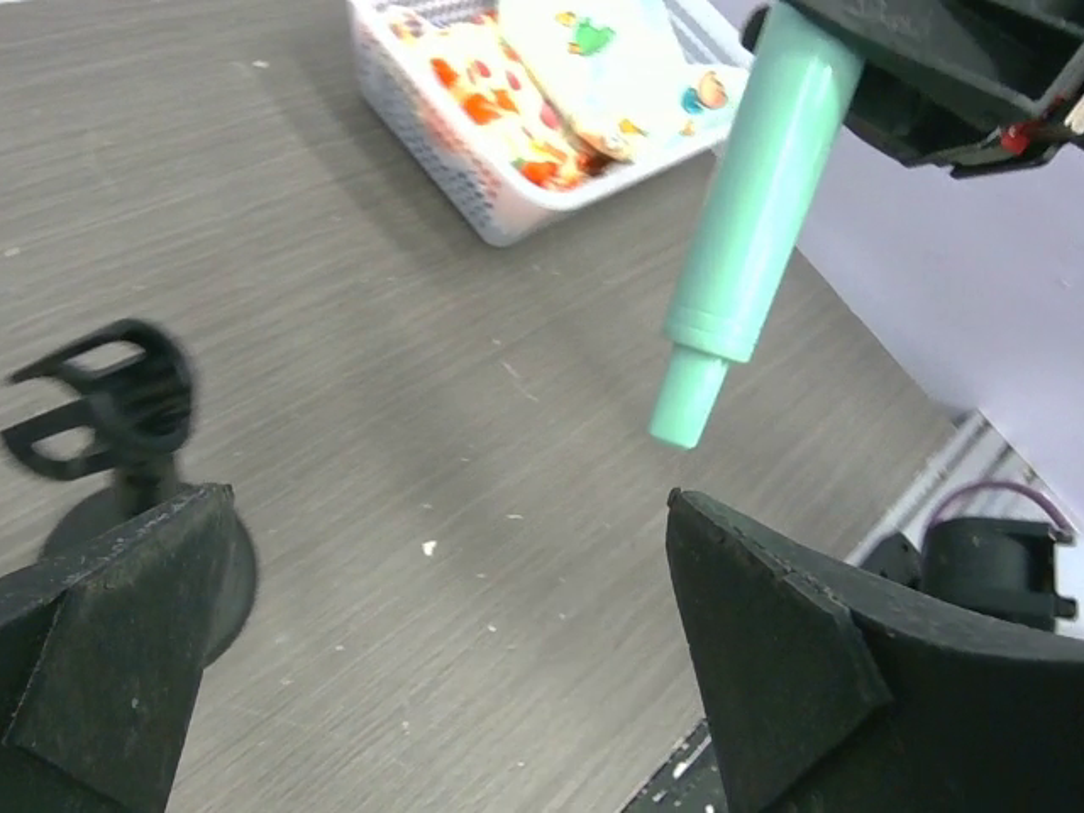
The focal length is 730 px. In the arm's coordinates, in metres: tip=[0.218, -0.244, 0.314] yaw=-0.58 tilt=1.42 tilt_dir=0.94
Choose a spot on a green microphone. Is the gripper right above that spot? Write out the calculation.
Green microphone: pixel (754, 204)
Going straight down, the gripper lands at: (272, 711)
Gap right in the picture ≈ 0.099 m
Gap up in the picture ≈ 0.113 m
Picture right, in the arm's axes = (cos(yaw), sin(yaw)) = (cos(-0.58), sin(-0.58)) = (0.836, -0.548)
Picture up, in the arm's axes = (-sin(yaw), cos(yaw)) = (0.548, 0.836)
Move = gap right · picture right + gap up · picture up = 0.099 · (0.836, -0.548) + 0.113 · (0.548, 0.836) = (0.145, 0.040) m
Target = tip + move = (0.218, -0.244) + (0.145, 0.040) = (0.363, -0.204) m
Distance to move = √(0.145² + 0.040²) = 0.150 m
Lined up (within 0.02 m)? 0.150 ≥ 0.02, so no
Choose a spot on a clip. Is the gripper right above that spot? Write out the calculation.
Clip: pixel (104, 402)
Going straight down, the gripper lands at: (272, 711)
Gap right in the picture ≈ -0.080 m
Gap up in the picture ≈ 0.043 m
Picture right, in the arm's axes = (cos(yaw), sin(yaw)) = (cos(-0.58), sin(-0.58)) = (0.836, -0.548)
Picture up, in the arm's axes = (-sin(yaw), cos(yaw)) = (0.548, 0.836)
Move = gap right · picture right + gap up · picture up = -0.080 · (0.836, -0.548) + 0.043 · (0.548, 0.836) = (-0.043, 0.080) m
Target = tip + move = (0.218, -0.244) + (-0.043, 0.080) = (0.175, -0.164) m
Distance to move = √((-0.043)² + 0.080²) = 0.091 m
Lined up (within 0.02 m)? 0.091 ≥ 0.02, so no
